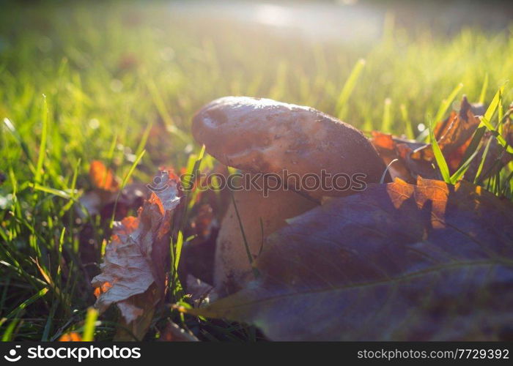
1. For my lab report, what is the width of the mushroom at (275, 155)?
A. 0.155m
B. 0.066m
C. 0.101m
C.
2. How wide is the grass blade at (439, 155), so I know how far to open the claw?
0.004m
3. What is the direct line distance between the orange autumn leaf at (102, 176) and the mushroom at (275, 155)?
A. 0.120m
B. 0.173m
B.
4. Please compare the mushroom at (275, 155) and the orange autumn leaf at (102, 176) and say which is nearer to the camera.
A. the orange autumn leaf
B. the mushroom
B.
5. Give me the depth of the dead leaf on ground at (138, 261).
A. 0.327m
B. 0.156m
A.
